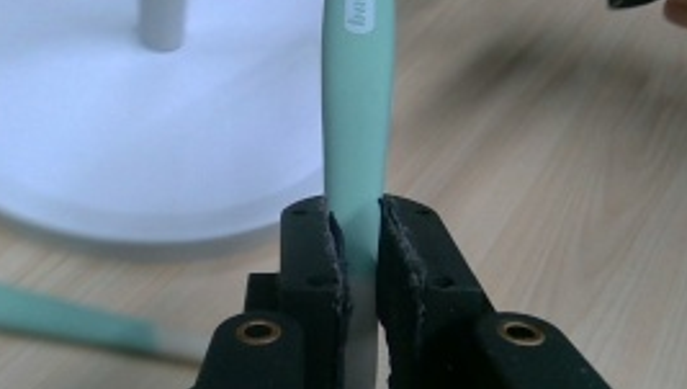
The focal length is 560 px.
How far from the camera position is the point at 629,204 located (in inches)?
10.75

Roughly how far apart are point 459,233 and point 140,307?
0.13 meters

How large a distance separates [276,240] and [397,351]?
12.5 centimetres

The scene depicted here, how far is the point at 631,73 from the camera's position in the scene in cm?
34.6

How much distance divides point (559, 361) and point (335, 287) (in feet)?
0.10

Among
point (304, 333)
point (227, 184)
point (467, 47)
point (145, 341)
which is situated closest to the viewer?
point (304, 333)

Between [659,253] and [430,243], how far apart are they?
21.2 centimetres

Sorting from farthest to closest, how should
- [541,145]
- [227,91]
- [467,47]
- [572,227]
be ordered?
[467,47]
[541,145]
[572,227]
[227,91]

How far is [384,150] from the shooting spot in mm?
110

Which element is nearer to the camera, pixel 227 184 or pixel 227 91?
pixel 227 184

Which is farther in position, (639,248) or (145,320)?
(639,248)

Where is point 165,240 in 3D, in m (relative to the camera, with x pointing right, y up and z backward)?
(-0.059, -0.015, -0.182)

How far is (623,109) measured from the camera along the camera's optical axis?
321 mm

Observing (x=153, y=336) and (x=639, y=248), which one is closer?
(x=153, y=336)

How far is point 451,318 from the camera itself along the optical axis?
0.08m

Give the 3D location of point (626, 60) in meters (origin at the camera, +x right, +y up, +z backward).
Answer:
(0.172, 0.081, -0.354)

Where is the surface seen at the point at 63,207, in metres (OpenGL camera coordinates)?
(-0.093, -0.004, -0.179)

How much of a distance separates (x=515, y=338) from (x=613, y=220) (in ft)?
0.70

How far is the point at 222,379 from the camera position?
0.06 meters

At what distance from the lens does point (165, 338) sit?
0.17 m

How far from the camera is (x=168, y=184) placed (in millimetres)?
197

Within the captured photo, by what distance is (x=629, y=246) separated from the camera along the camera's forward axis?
25.6 cm

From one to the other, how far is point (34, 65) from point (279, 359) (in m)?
0.20
